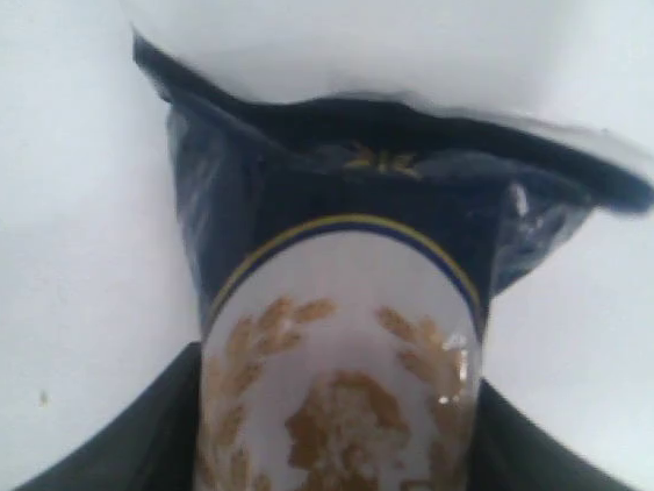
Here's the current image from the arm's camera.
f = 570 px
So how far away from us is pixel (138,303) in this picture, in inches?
5.2 in
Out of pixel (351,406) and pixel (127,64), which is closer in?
pixel (351,406)
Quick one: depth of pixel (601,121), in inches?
5.2 in
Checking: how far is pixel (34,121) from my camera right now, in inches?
5.3 in
